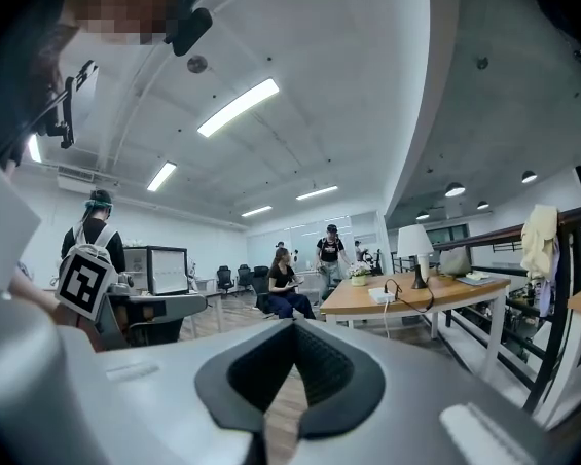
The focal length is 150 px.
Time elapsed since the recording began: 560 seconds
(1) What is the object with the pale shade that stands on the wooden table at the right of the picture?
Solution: A table lamp
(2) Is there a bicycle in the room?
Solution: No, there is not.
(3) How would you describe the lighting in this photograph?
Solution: The room is brightly lit by ceiling lights, with a cool tone.
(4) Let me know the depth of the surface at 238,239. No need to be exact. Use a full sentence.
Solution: The distance between the camera and the surface at 238,239 comes out to 6.3 m.
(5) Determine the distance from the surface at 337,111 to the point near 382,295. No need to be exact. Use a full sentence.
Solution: The distance from the surface at 337,111 to the point near 382,295 is 3.3 m.
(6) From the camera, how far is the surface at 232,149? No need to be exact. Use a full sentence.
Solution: The surface at 232,149 appears at a camera distance of 3.3 m.
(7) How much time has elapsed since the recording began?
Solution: 560 seconds
